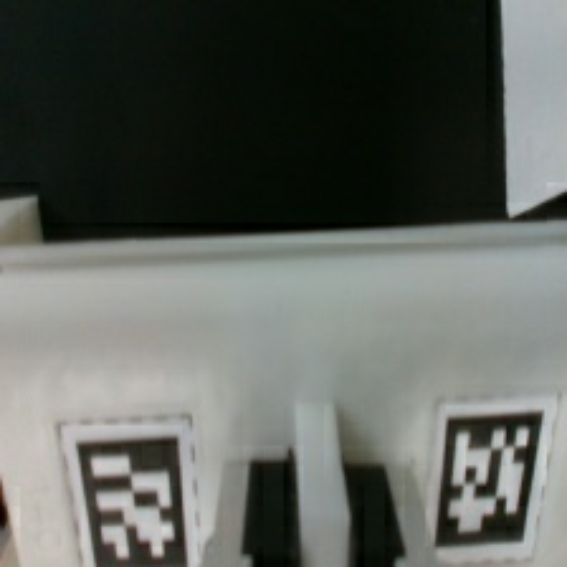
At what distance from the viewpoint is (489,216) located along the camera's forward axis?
0.158 metres

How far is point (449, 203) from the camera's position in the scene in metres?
0.156
